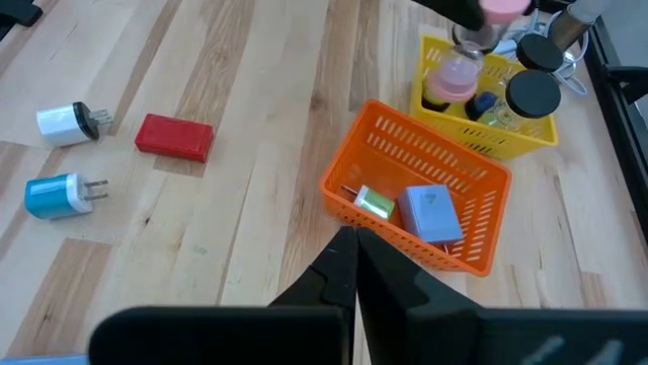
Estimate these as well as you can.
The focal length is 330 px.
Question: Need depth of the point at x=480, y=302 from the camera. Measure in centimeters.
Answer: ~30.8 cm

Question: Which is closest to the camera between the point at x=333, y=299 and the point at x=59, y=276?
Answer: The point at x=333, y=299

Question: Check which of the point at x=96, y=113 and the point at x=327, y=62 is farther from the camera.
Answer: The point at x=327, y=62

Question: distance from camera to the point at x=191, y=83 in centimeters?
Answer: ~35.4 cm

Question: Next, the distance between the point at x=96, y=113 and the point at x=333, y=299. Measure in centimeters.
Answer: ~33.2 cm

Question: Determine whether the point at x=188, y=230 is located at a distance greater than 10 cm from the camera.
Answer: Yes

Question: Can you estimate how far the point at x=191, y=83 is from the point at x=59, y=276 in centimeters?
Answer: ~21.6 cm

